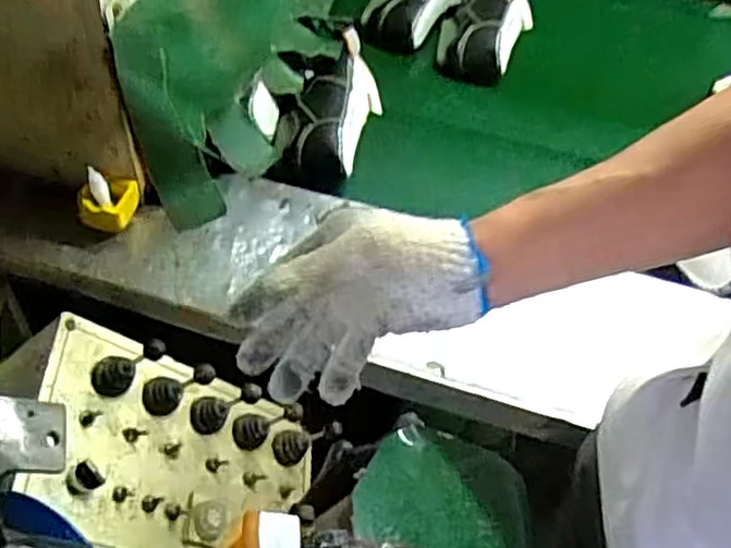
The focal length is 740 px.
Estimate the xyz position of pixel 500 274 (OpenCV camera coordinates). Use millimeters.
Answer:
(81, -1, 460)

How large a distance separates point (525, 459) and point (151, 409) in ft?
1.374

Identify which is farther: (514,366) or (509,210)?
(514,366)

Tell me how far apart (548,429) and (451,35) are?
2.286 feet

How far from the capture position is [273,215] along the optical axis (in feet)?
3.195

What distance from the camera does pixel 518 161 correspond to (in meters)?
1.181

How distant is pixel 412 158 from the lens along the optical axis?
44.86 inches

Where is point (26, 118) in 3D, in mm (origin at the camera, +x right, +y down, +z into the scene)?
(-407, -187, 856)

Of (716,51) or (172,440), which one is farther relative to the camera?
(716,51)

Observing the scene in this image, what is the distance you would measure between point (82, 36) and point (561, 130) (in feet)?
2.540

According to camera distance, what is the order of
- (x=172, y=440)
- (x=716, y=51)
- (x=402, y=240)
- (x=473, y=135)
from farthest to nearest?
(x=716, y=51) → (x=473, y=135) → (x=172, y=440) → (x=402, y=240)

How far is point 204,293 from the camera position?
89.3 cm

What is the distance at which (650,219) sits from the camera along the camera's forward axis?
1.500 feet

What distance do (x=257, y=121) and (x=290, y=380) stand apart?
25.23 inches

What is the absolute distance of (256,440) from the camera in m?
0.828

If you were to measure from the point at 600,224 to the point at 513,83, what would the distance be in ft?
2.791

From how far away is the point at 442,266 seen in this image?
443 mm

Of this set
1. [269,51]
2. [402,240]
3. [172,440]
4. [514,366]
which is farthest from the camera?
[269,51]

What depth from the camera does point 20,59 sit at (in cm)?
80.1

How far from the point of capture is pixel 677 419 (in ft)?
1.599

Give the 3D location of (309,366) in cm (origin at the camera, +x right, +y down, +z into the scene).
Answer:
(-3.8, 6.1, 49.1)

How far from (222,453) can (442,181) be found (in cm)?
53.6

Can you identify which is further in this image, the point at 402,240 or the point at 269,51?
the point at 269,51
